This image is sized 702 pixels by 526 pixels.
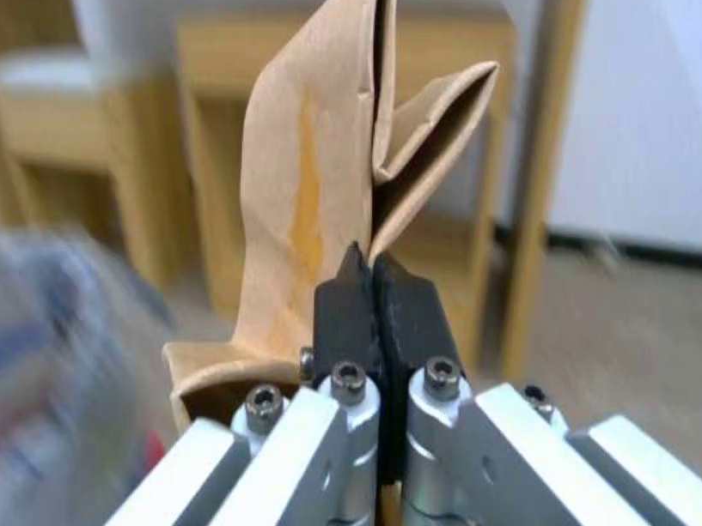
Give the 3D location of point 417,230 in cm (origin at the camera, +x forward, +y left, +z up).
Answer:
(102.1, -15.6, 5.9)

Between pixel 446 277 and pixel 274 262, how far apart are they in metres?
0.71

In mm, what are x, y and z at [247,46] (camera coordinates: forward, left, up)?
(735, 183, 287)

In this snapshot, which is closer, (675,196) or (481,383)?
(481,383)

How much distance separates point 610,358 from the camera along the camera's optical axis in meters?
0.84

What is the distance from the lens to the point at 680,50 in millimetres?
959

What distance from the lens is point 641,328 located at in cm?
91.1

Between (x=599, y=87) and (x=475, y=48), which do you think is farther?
(x=599, y=87)

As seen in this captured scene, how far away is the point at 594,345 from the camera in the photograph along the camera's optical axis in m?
0.87

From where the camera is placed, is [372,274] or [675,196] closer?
[372,274]

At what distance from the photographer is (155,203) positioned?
3.205 feet

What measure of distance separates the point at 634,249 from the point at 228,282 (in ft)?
3.34

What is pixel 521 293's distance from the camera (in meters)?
0.72

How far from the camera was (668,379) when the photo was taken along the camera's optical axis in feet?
2.65

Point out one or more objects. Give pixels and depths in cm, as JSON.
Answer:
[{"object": "box", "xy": [302, 211], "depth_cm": 17.0}]

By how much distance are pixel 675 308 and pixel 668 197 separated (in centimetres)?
22.9

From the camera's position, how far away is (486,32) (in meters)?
0.60

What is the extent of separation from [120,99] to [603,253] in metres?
1.18
